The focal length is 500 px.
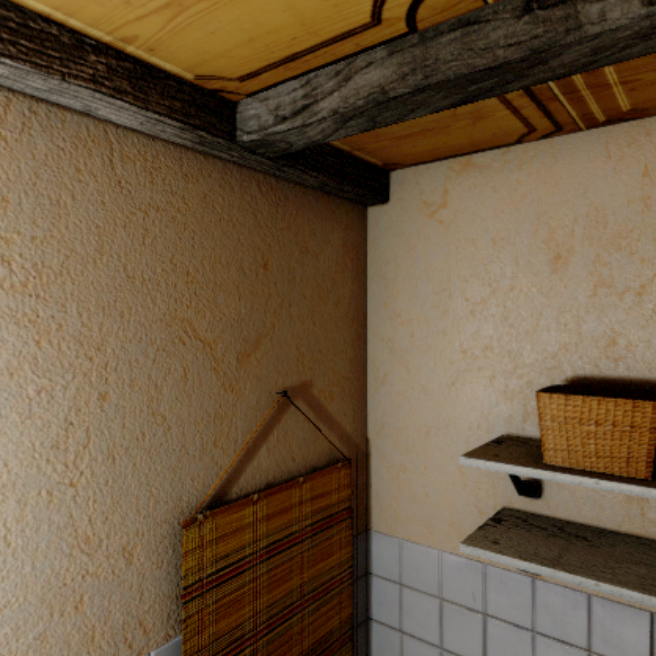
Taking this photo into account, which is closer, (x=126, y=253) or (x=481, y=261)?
(x=126, y=253)

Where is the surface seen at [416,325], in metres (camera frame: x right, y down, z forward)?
(0.35, -0.01, 1.93)

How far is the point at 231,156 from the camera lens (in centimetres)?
148

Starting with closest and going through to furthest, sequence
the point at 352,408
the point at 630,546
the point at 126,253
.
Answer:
the point at 126,253, the point at 630,546, the point at 352,408

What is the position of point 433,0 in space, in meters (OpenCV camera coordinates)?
(0.20, -0.62, 0.93)

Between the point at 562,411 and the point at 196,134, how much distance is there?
3.98ft

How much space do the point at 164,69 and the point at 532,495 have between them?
164 centimetres

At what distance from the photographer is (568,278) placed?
1564 millimetres

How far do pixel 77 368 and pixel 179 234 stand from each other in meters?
0.43

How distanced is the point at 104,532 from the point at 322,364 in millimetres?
874

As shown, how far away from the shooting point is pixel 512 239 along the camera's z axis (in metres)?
1.68

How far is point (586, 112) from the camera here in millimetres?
1392

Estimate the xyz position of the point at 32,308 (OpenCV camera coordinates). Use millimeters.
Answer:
(-628, -43, 1123)

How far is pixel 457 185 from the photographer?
1810mm

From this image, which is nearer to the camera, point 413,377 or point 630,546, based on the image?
point 630,546

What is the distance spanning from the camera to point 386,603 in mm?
2025

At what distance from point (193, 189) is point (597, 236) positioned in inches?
48.0

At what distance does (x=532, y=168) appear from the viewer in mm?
1634

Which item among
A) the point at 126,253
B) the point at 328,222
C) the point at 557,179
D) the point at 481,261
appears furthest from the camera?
the point at 328,222

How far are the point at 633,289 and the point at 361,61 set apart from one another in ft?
3.35

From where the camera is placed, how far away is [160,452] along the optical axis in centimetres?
136

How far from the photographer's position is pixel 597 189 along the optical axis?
151cm

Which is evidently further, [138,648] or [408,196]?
[408,196]
